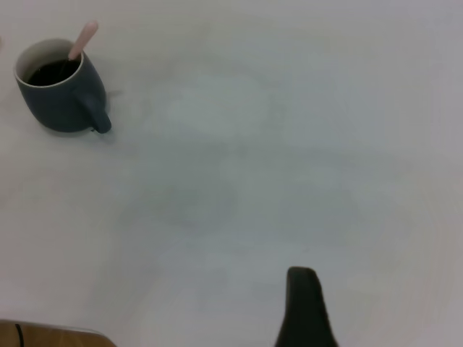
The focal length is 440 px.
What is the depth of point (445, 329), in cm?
47.2
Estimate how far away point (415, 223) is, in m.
0.53
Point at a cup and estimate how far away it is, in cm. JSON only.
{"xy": [61, 101], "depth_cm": 53.1}
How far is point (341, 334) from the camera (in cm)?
46.7
